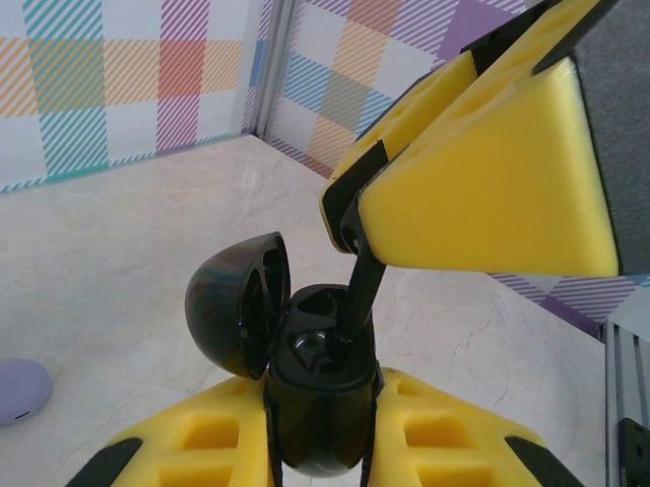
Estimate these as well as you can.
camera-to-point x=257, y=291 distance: 7.9 centimetres
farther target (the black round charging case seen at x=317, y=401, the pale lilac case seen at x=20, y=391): The pale lilac case
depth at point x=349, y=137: 77.3 centimetres
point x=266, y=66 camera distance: 77.5 centimetres
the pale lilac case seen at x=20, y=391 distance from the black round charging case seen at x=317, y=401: 32.8 centimetres
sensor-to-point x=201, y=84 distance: 67.8 centimetres
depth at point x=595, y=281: 63.0 centimetres
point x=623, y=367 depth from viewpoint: 55.2 centimetres
